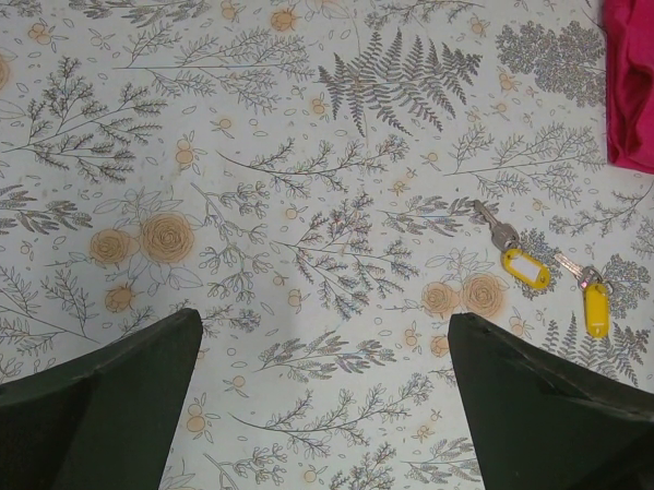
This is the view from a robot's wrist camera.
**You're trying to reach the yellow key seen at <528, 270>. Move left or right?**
right

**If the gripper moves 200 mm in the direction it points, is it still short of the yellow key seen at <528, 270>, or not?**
No

